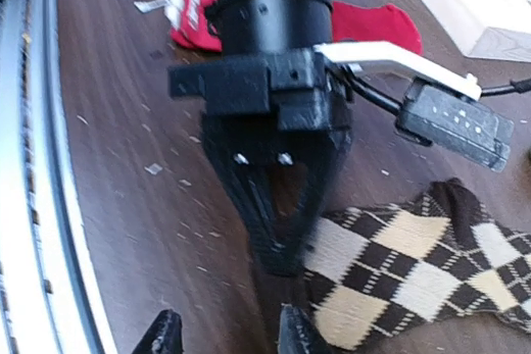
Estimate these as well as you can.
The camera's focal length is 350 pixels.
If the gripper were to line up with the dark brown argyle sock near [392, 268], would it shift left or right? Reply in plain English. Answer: To bring the tool in line with the dark brown argyle sock near [392, 268], nudge it right.
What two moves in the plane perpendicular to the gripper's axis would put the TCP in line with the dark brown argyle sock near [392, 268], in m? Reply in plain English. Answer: To line the gripper up with the dark brown argyle sock near [392, 268] in its own frame, it should move 0.095 m right and 0.053 m down.
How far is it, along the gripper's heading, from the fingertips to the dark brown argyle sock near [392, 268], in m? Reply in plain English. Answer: The axial distance from the jaws to the dark brown argyle sock near [392, 268] is 0.070 m.
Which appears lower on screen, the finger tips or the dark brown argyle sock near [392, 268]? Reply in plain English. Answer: In the picture, the finger tips appear lower than the dark brown argyle sock near [392, 268].
